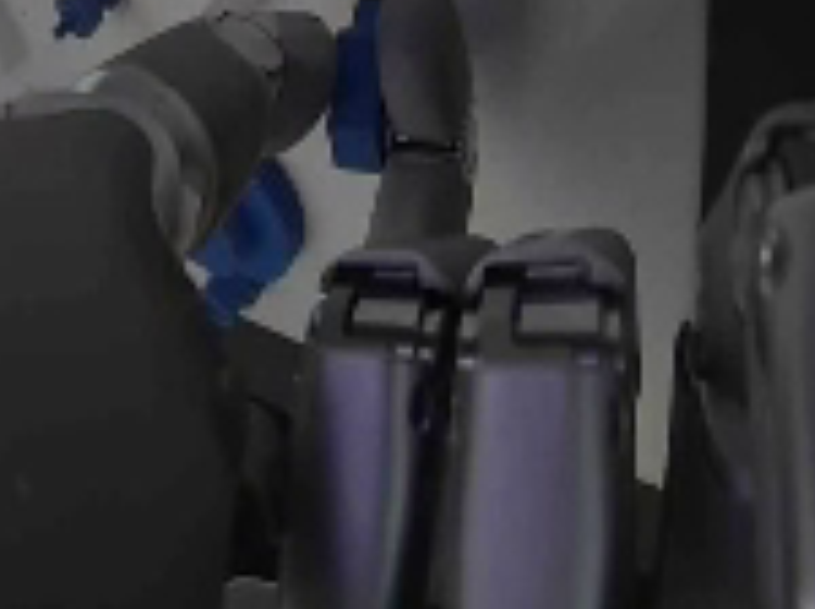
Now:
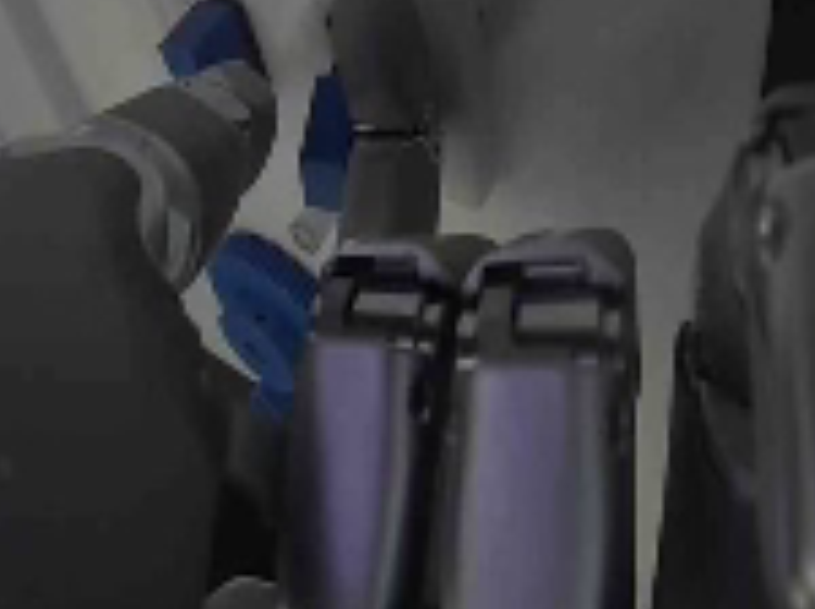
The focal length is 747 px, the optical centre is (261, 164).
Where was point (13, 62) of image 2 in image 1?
out of view
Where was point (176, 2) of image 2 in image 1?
out of view
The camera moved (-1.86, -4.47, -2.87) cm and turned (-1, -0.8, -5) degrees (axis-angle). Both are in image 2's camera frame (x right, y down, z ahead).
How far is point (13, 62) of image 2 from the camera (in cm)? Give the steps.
In image 1: out of view, so can't triangulate
Depth by eye ~ 29.3 cm
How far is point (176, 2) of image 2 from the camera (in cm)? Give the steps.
In image 1: out of view, so can't triangulate
Depth by eye ~ 19.3 cm
